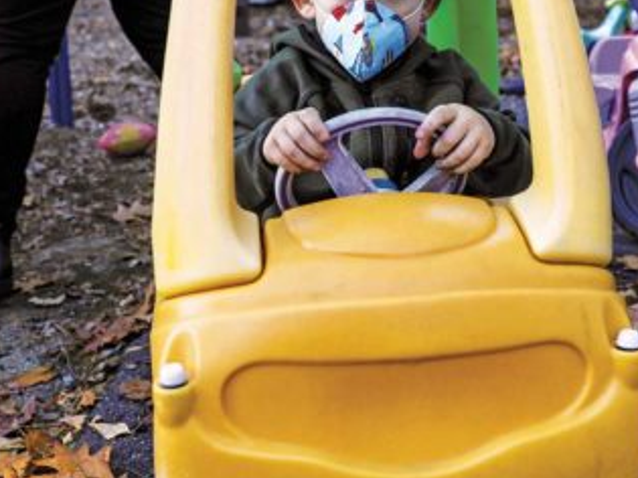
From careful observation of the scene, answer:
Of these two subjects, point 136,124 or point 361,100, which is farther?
point 136,124

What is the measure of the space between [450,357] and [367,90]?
2.24 ft

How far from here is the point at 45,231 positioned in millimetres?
4457

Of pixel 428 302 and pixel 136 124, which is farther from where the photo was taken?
pixel 136 124

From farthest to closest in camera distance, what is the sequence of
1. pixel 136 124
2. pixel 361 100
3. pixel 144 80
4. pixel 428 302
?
1. pixel 144 80
2. pixel 136 124
3. pixel 361 100
4. pixel 428 302

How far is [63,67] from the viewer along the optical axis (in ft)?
19.2

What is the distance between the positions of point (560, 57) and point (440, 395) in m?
0.58

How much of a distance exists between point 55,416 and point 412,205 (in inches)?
59.8

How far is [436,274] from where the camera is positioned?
5.60ft

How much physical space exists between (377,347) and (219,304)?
233 millimetres

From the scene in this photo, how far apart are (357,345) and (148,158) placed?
3970mm

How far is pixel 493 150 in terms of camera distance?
2.10m

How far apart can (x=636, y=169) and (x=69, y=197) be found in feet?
7.39

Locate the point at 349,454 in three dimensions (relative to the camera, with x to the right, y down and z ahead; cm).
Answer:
(4, 31, 173)

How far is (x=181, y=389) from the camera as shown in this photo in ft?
5.48

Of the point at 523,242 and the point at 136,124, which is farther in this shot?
the point at 136,124

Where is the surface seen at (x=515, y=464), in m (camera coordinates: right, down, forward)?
(0.28, 0.33, 1.72)

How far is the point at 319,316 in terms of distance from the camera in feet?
5.49

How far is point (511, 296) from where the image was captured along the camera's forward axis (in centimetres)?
171

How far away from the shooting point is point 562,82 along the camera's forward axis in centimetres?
187

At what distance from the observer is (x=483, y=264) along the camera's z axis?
173cm

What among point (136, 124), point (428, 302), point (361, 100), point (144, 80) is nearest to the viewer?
point (428, 302)

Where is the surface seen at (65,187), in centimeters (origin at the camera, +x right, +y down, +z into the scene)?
(-105, -22, 499)
